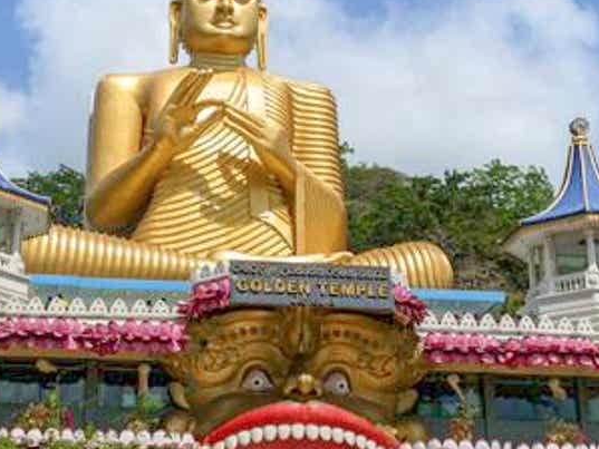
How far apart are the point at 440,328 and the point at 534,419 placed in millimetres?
2153

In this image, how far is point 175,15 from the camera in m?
28.1

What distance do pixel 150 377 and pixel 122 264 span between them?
3.81m

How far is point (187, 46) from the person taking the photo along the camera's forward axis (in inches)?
1098

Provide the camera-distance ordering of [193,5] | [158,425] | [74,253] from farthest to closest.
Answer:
[193,5] → [74,253] → [158,425]

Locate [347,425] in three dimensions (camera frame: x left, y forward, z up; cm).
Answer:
(-68, 1843, -288)

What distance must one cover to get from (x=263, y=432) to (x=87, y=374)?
340 centimetres

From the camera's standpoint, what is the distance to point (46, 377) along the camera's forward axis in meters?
19.9

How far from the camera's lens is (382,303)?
1938cm

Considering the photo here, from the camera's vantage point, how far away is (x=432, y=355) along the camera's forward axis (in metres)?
20.3

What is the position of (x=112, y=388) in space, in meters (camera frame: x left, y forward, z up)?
(2.95, 19.94, -2.57)

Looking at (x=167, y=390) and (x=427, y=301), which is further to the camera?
(x=427, y=301)

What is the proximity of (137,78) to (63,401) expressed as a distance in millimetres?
9313

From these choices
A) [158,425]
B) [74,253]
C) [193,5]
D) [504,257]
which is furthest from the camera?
[504,257]

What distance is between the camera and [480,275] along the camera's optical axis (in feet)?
137

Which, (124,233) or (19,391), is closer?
(19,391)

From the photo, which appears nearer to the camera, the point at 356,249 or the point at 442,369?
the point at 442,369

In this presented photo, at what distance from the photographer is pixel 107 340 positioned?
19471 mm

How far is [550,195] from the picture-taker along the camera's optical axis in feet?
145

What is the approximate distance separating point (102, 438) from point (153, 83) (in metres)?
10.3

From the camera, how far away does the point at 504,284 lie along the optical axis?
4175cm

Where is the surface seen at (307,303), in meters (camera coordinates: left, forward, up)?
(-0.11, 19.26, -1.19)

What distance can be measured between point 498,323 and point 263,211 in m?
5.73
